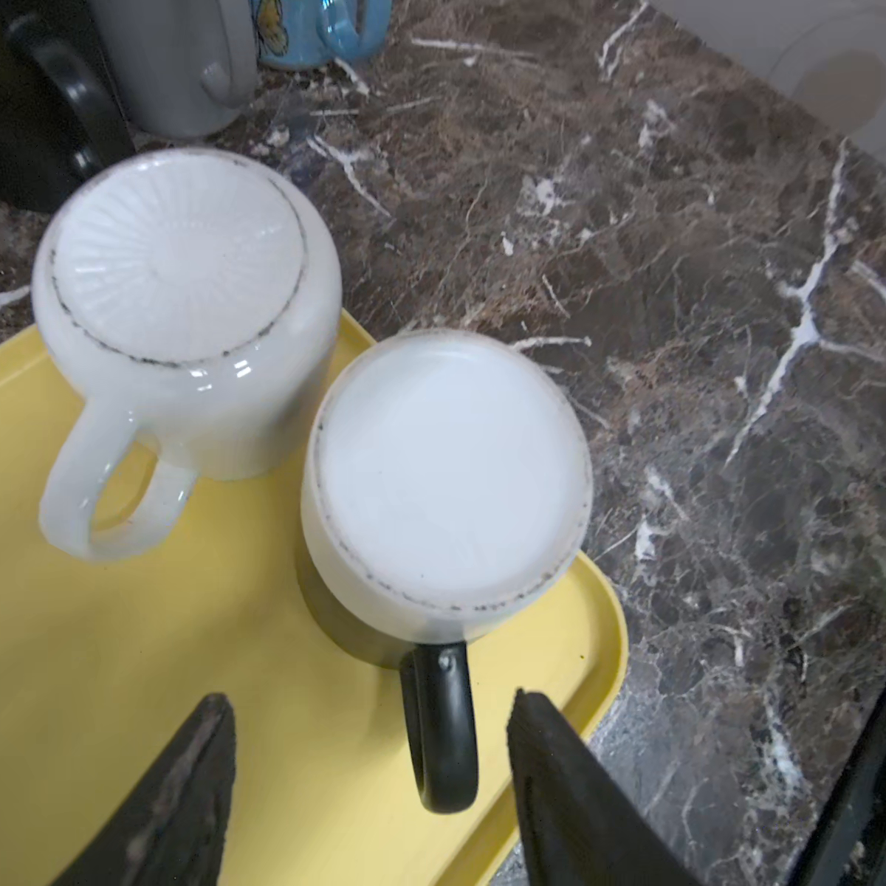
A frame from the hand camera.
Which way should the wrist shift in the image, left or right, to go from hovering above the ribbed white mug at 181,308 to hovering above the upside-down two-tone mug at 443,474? right
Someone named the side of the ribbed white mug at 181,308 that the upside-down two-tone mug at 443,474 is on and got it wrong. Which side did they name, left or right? left
